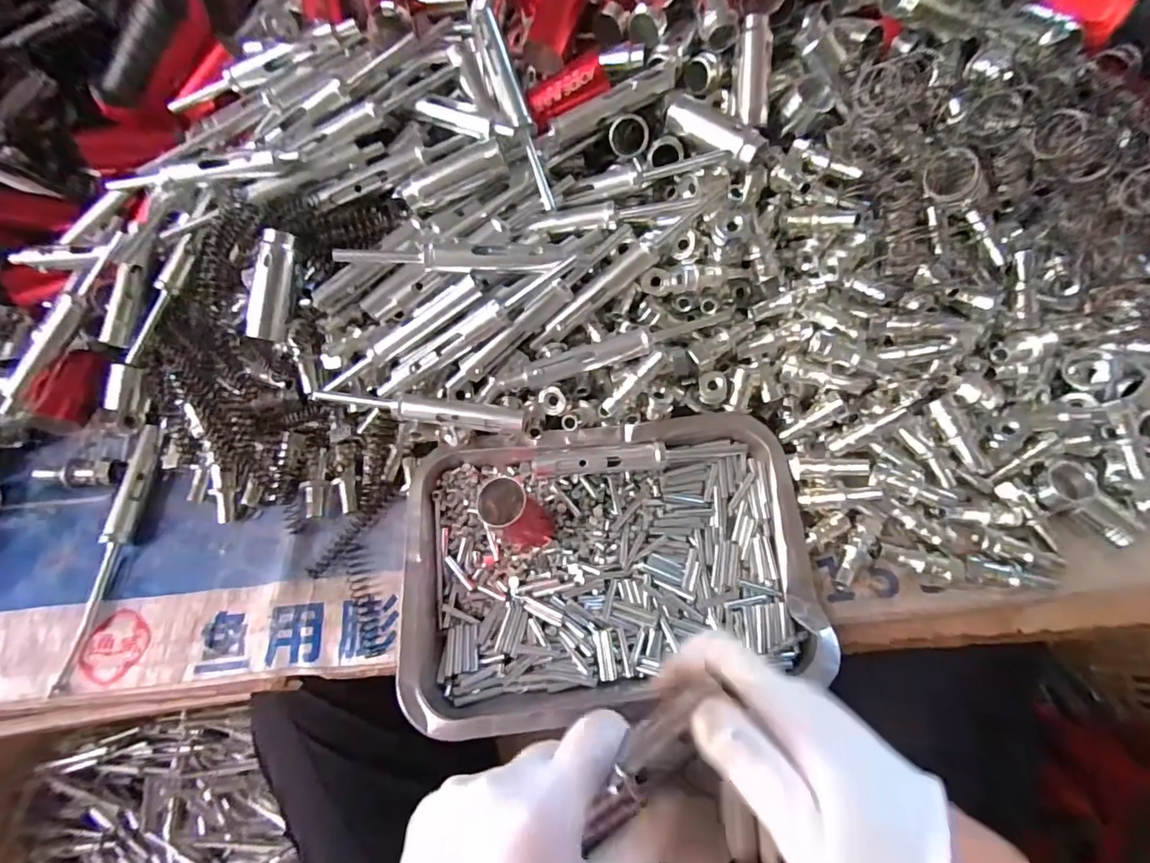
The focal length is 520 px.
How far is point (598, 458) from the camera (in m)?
0.348
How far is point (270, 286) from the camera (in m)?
0.328
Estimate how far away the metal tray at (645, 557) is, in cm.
33.5
